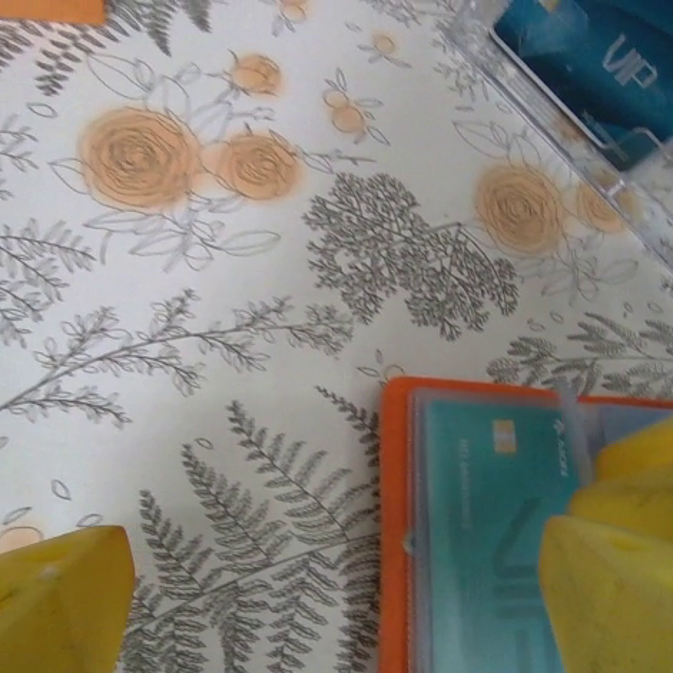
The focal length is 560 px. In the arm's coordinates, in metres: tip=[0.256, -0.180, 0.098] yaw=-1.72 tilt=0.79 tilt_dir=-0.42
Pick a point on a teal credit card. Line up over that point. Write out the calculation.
Teal credit card: at (493, 550)
Spot straight below the gripper: (264, 535)
Error right in the picture: about 0.070 m
Error up in the picture: about -0.006 m
Picture right, in the arm's axes = (cos(yaw), sin(yaw)) = (cos(-1.72), sin(-1.72)) = (-0.149, -0.989)
Picture up, in the arm's axes = (-sin(yaw), cos(yaw)) = (0.989, -0.149)
Move = error right * picture right + error up * picture up = 0.070 * (-0.149, -0.989) + (-0.006) * (0.989, -0.149) = (-0.016, -0.068) m
New position = tip + move = (0.256, -0.180) + (-0.016, -0.068) = (0.240, -0.248) m
Distance to move = sqrt((-0.016)^2 + (-0.068)^2) = 0.070 m
Lined up to begin with (within 0.02 m)? 0.070 >= 0.02, so no
